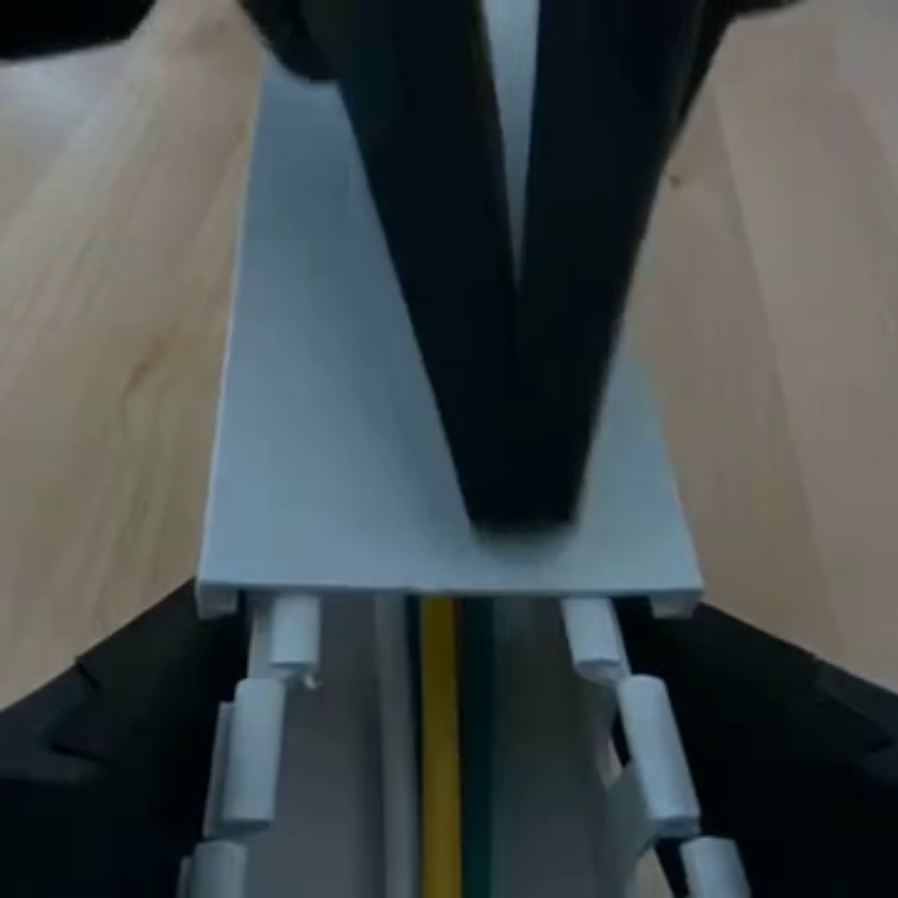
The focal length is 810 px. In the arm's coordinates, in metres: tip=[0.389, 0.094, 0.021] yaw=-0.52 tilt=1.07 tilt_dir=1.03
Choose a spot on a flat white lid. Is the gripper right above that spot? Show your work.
Flat white lid: pixel (350, 375)
Spot straight below the gripper: (429, 597)
Gap right in the picture ≈ -0.012 m
Gap up in the picture ≈ 0.011 m
Picture right, in the arm's axes = (cos(yaw), sin(yaw)) = (cos(-0.52), sin(-0.52)) = (0.868, -0.497)
Picture up, in the arm's axes = (-sin(yaw), cos(yaw)) = (0.497, 0.868)
Move = gap right × picture right + gap up × picture up = -0.012 × (0.868, -0.497) + 0.011 × (0.497, 0.868) = (-0.005, 0.016) m
New position = tip + move = (0.389, 0.094) + (-0.005, 0.016) = (0.384, 0.110) m
Length of the move = √((-0.005)² + 0.016²) = 0.017 m
Lined up (within 0.02 m)? 0.017 < 0.02, so yes
